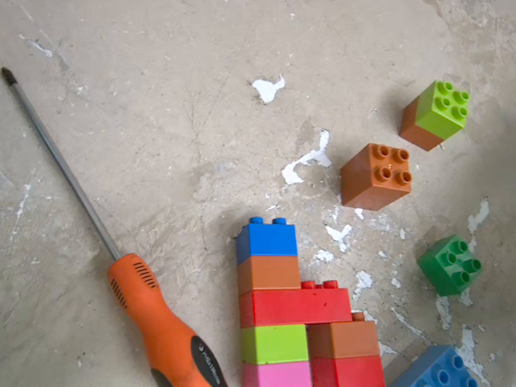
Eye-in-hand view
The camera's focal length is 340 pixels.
From the counter at pixel (15, 298), how far is the orange-handled screwdriver at pixel (173, 346)?
4 inches.
Compute the norm of the vector from the orange cube at pixel (376, 175) to the dark green cube at pixel (450, 263).
3 inches.
Across, is the dark green cube at pixel (450, 263) bigger than 3.6 inches?
No.
Could you check which is nearer to the camera, the orange cube at pixel (376, 175) or the orange-handled screwdriver at pixel (173, 346)?
The orange-handled screwdriver.
